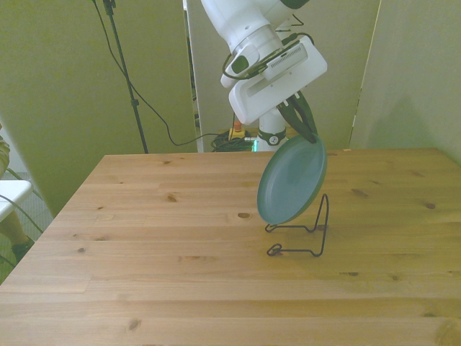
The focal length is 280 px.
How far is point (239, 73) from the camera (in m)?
0.483
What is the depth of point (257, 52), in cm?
48.0
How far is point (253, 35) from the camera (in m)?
0.476
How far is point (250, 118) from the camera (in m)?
0.504
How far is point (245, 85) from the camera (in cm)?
50.0
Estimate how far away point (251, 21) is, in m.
0.476
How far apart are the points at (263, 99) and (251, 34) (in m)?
0.109
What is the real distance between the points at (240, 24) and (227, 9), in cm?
3.2
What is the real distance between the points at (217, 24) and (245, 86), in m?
0.118
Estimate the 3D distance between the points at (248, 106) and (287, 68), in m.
0.105
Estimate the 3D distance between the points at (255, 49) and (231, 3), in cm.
8.2
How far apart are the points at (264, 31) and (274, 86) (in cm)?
9.2
